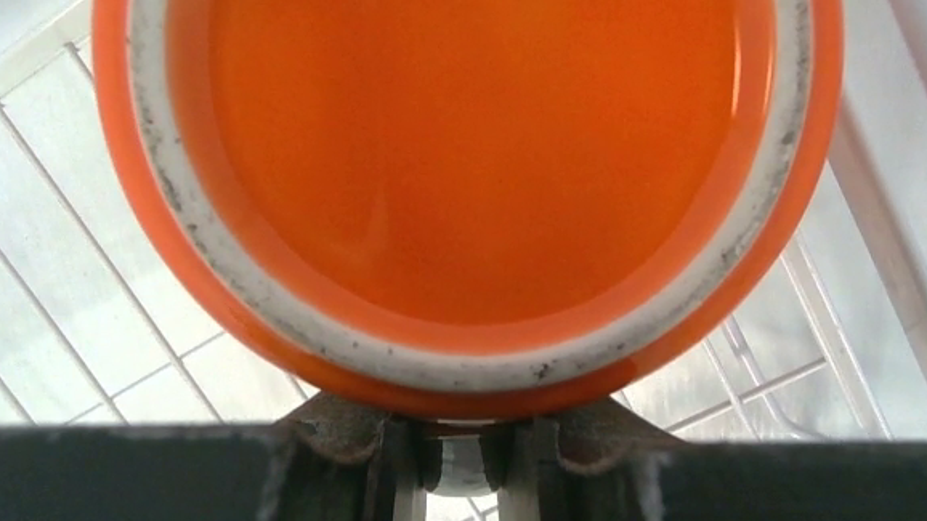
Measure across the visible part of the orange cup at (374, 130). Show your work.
Physical size ≈ 8.0 cm
Opposite edges: (106, 130), (829, 130)
Size in pixels = 829 - 106 = 723 px
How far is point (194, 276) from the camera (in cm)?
6.7
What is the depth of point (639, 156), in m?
0.078
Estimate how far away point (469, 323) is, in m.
0.076
